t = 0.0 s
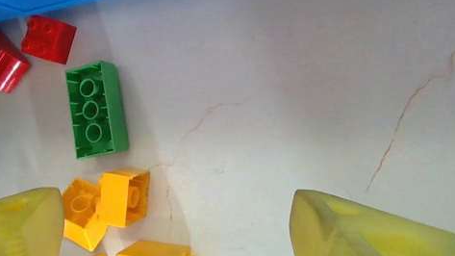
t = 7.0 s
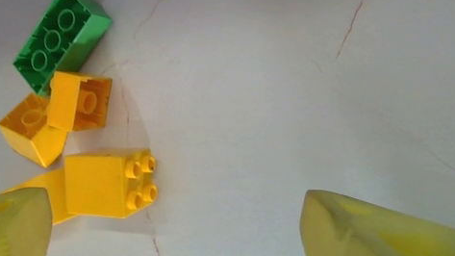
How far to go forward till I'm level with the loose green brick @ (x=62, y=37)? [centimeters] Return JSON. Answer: {"value_cm": 14.4}
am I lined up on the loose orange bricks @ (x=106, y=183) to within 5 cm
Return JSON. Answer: {"value": false}
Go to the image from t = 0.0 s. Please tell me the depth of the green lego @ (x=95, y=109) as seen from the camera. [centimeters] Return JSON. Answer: {"value_cm": 27.1}
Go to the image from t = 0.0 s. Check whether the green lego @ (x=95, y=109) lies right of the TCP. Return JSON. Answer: {"value": false}
